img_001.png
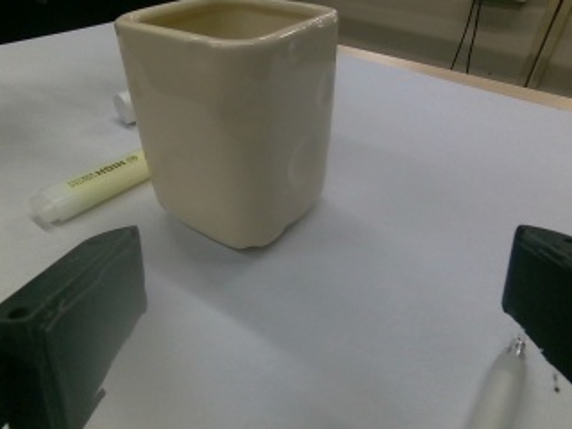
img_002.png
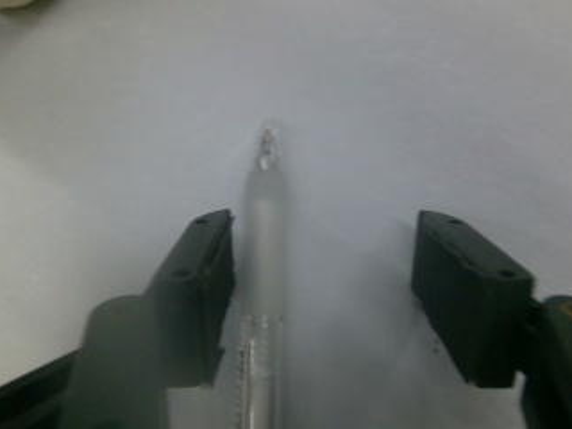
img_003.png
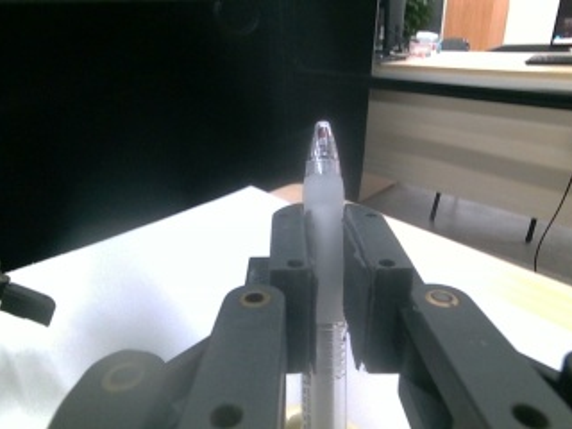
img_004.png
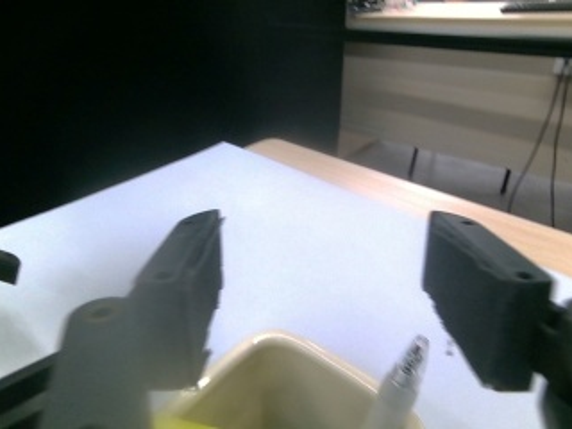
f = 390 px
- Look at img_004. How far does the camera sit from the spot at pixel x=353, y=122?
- 170.2 cm
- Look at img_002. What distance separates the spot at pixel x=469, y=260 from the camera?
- 7.1 cm
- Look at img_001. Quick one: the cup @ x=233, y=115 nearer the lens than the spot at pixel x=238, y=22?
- Yep
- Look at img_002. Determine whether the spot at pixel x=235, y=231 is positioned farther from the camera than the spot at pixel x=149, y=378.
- Yep
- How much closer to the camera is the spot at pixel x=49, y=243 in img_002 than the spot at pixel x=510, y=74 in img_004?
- 108.8 cm
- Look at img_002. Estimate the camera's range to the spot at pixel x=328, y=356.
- 10.6 cm
